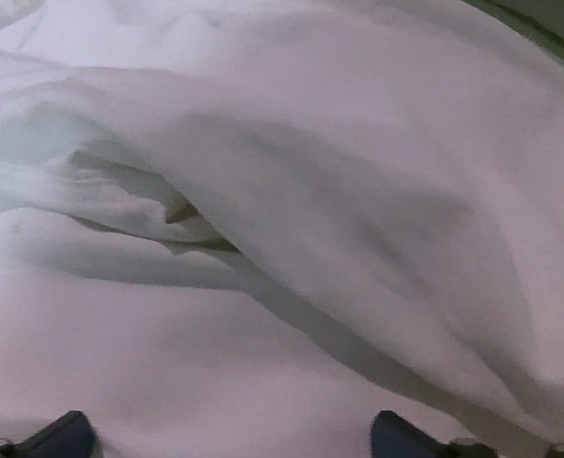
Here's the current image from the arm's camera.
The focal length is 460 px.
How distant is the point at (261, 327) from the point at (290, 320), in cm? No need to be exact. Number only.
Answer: 1
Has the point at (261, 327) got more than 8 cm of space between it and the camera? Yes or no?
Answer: yes
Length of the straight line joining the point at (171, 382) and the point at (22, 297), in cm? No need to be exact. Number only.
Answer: 7
